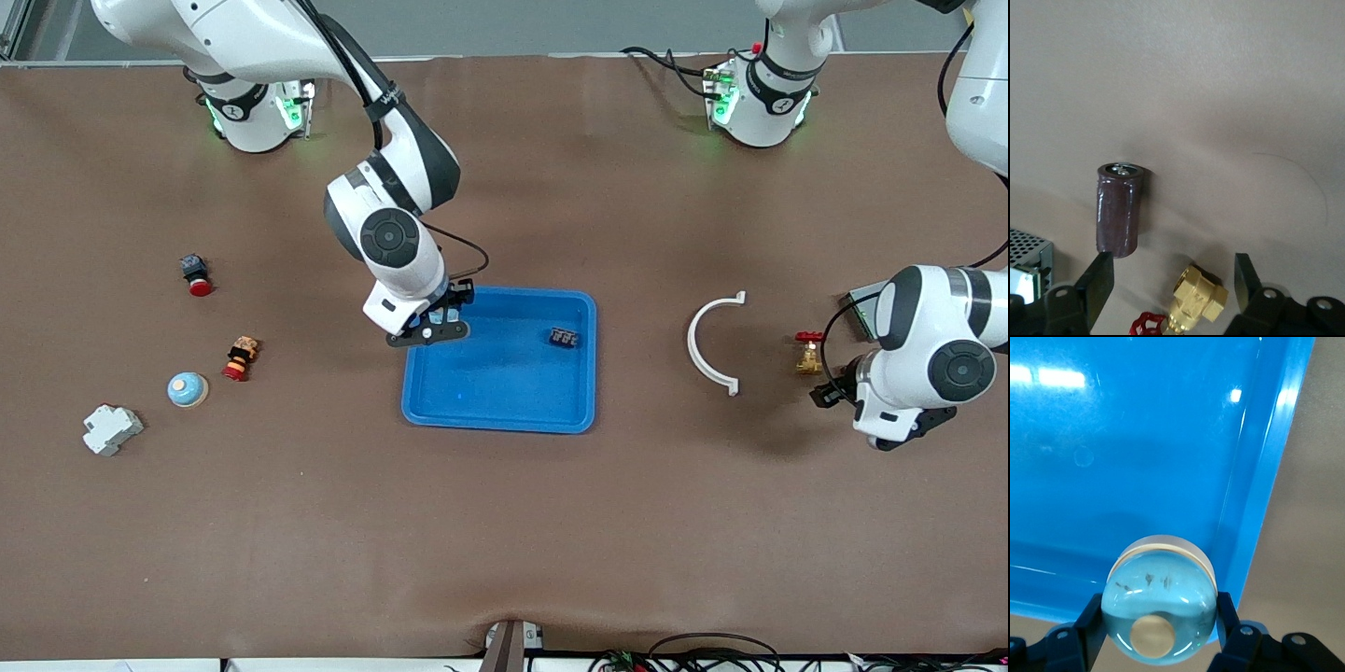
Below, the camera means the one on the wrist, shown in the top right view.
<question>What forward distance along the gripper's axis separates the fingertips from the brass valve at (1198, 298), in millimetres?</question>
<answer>18mm or so.</answer>
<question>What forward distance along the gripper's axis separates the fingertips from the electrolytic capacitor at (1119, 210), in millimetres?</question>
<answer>19mm or so.</answer>
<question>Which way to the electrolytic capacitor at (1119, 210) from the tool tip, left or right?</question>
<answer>For the electrolytic capacitor at (1119, 210), it's left.</answer>
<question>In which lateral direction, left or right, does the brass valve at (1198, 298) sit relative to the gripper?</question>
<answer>I'd say right.</answer>
